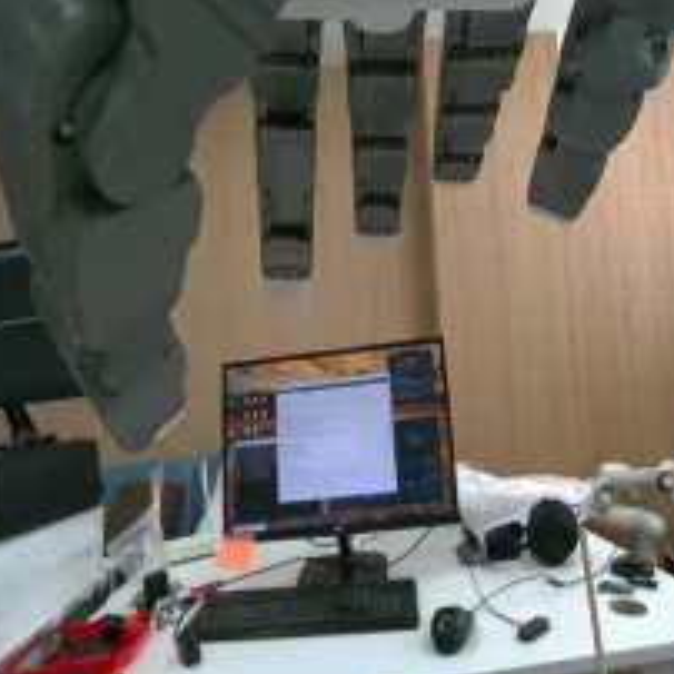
**how far away is the surface at column 672, row 435 from the camera in this shot**
106.2in

**How do the white desk located at column 525, row 645 and the keyboard located at column 305, row 612 compare, which is closer to the camera?**
The white desk

**Please tell me the depth of the monitor located at column 335, row 445 as seen from the camera.**
41.3in

